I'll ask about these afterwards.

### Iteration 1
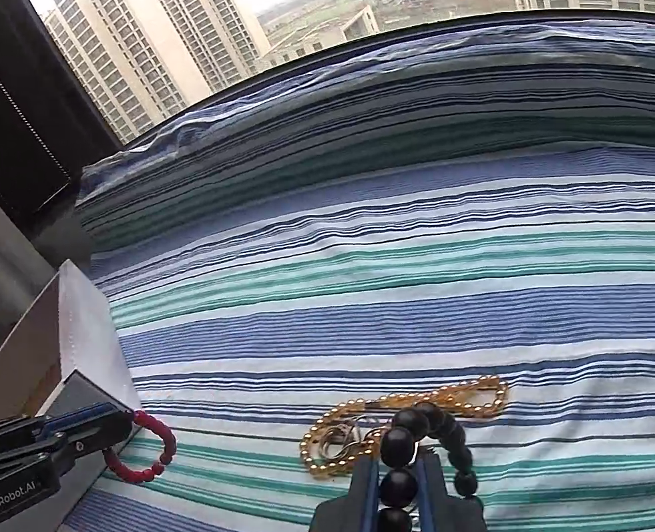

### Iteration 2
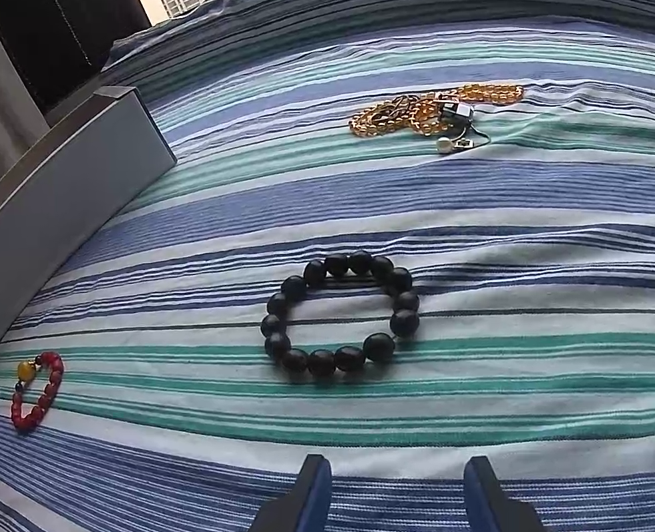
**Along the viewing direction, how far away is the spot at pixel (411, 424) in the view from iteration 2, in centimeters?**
14.3 centimetres

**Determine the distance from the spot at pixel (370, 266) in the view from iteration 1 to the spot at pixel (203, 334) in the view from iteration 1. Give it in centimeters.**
18.4 centimetres

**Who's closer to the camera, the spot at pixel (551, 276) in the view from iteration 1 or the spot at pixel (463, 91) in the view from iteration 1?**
The spot at pixel (551, 276) in the view from iteration 1

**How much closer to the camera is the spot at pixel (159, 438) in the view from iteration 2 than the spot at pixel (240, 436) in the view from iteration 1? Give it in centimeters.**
12.2 centimetres

